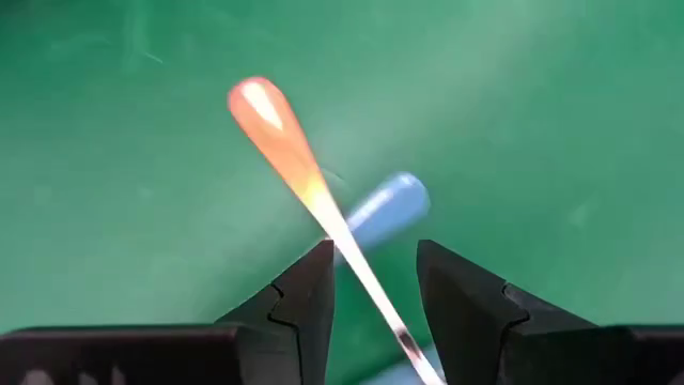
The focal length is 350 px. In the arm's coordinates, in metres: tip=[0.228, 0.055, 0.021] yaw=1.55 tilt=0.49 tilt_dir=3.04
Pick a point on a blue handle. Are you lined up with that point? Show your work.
Blue handle: pixel (387, 205)
Where the gripper would land: (368, 253)
Error right in the image ≈ 0.009 m
Error up in the image ≈ 0.019 m
Image right, in the arm's axes = (cos(yaw), sin(yaw)) = (cos(1.55), sin(1.55)) = (0.021, 1.000)
Image up, in the arm's axes = (-sin(yaw), cos(yaw)) = (-1.000, 0.021)
Move = error right × image right + error up × image up = 0.009 × (0.021, 1.000) + 0.019 × (-1.000, 0.021) = (-0.019, 0.009) m
New position = tip + move = (0.228, 0.055) + (-0.019, 0.009) = (0.209, 0.064) m
Length of the move = √((-0.019)² + 0.009²) = 0.021 m
Lined up (within 0.02 m)? 0.021 ≥ 0.02, so no
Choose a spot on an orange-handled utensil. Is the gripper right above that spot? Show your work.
Orange-handled utensil: pixel (280, 139)
Where the gripper would land: (368, 253)
Error right in the image ≈ -0.035 m
Error up in the image ≈ 0.045 m
Image right, in the arm's axes = (cos(yaw), sin(yaw)) = (cos(1.55), sin(1.55)) = (0.021, 1.000)
Image up, in the arm's axes = (-sin(yaw), cos(yaw)) = (-1.000, 0.021)
Move = error right × image right + error up × image up = -0.035 × (0.021, 1.000) + 0.045 × (-1.000, 0.021) = (-0.046, -0.034) m
New position = tip + move = (0.228, 0.055) + (-0.046, -0.034) = (0.182, 0.021) m
Length of the move = √((-0.046)² + (-0.034)²) = 0.057 m
Lined up (within 0.02 m)? 0.057 ≥ 0.02, so no
